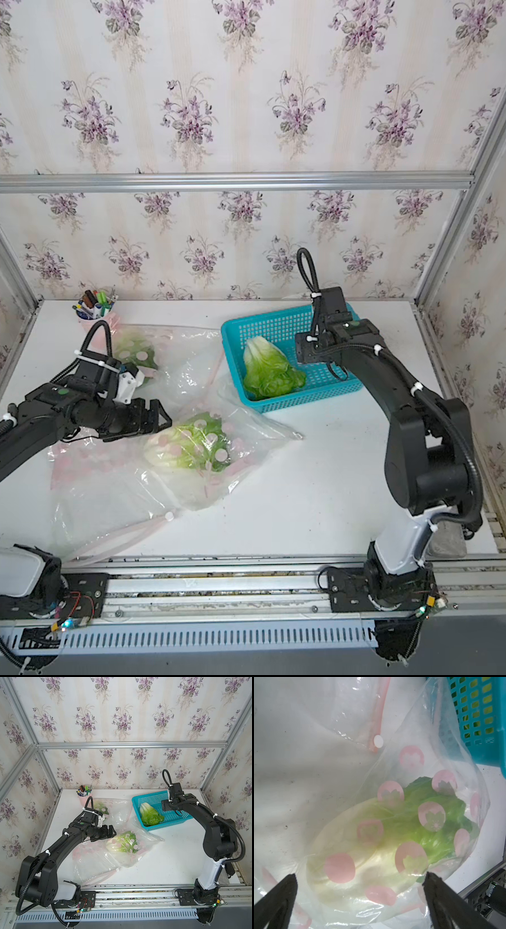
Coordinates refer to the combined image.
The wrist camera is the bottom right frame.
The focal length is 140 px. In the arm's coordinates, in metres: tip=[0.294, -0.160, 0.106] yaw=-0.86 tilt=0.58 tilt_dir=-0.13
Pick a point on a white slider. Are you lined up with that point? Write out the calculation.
White slider: pixel (378, 741)
Spot straight below the gripper: (352, 868)
Offset right in the picture ≈ 0.068 m
Offset up in the picture ≈ 0.116 m
Picture right, in the arm's axes = (cos(yaw), sin(yaw)) = (cos(-0.86), sin(-0.86)) = (0.652, -0.758)
Picture up, in the arm's axes = (-sin(yaw), cos(yaw)) = (0.758, 0.652)
Move = offset right * picture right + offset up * picture up = 0.068 * (0.652, -0.758) + 0.116 * (0.758, 0.652) = (0.132, 0.024) m
Target = tip + move = (0.294, -0.160) + (0.132, 0.024) = (0.426, -0.136) m
Length of the move = sqrt(0.132^2 + 0.024^2) = 0.134 m
Lined up (within 0.02 m)? 0.134 >= 0.02, so no
